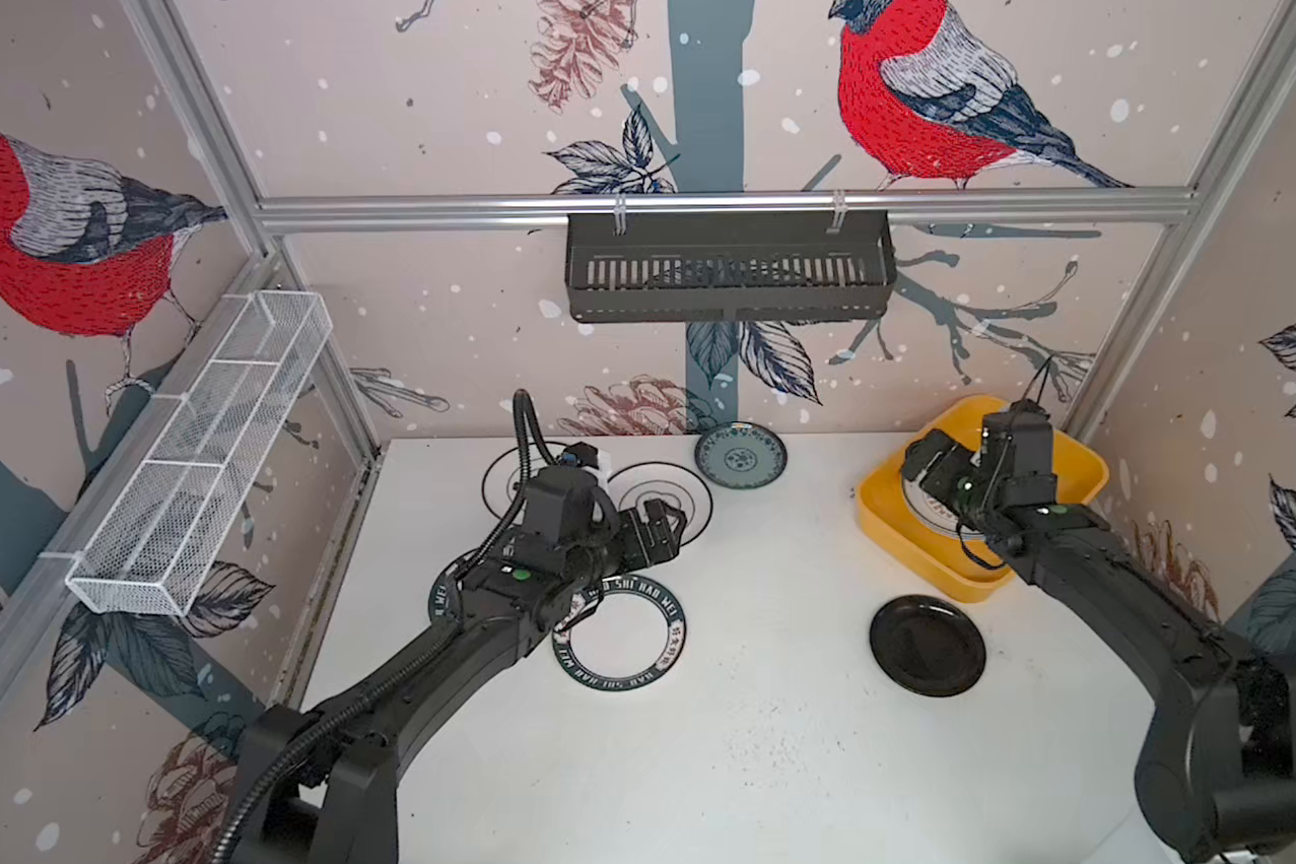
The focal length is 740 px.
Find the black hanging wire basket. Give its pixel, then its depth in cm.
(649, 268), 107.8 cm
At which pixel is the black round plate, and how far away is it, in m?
(919, 643), 1.182 m
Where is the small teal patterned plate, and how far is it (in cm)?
(734, 455), 120.9 cm
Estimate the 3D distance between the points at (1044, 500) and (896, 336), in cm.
50.1
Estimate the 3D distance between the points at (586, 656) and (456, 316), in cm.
53.4
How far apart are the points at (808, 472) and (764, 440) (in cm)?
9.2
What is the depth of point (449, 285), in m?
1.056
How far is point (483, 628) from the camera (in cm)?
57.1
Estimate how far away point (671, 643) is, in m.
0.977
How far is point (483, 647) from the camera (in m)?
0.558
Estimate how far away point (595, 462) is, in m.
0.797
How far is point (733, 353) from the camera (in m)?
1.152
